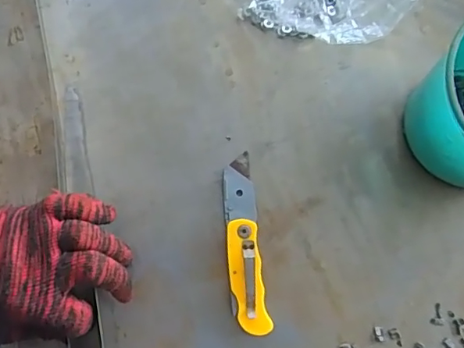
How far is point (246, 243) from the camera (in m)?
0.390
